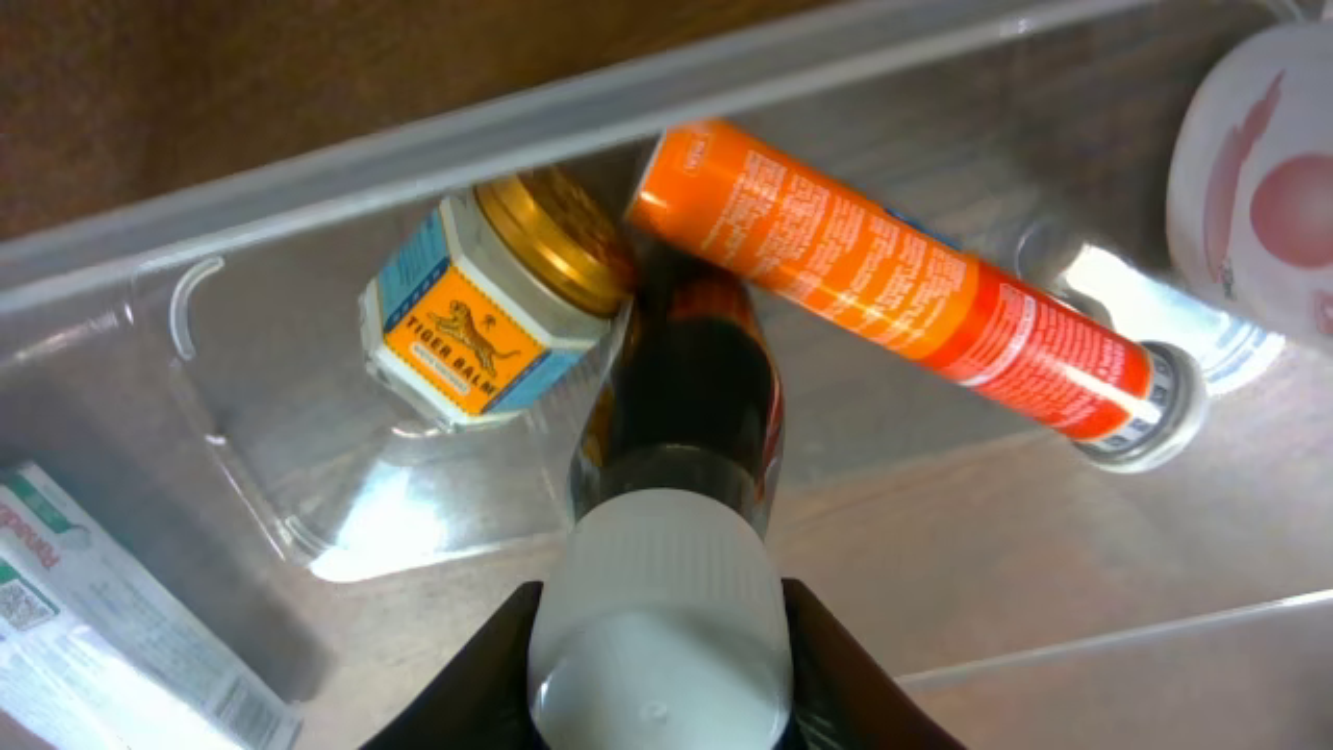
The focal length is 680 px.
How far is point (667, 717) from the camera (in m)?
0.067
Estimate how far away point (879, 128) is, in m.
0.156
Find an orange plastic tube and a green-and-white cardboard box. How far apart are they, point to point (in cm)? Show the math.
Orange plastic tube: pixel (896, 282), depth ≈ 14.0 cm
Green-and-white cardboard box: pixel (105, 605), depth ≈ 19.3 cm
Offset in the image plane ≈ 22.7 cm
Depth offset = 19.3 - 14.0 = 5.3 cm
Straight-line distance = √(offset in the image plane² + depth offset²) = √(22.7² + 5.3²) = 23.3 cm
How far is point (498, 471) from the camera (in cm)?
19.6
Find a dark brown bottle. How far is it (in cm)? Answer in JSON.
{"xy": [677, 396], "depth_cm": 10.5}
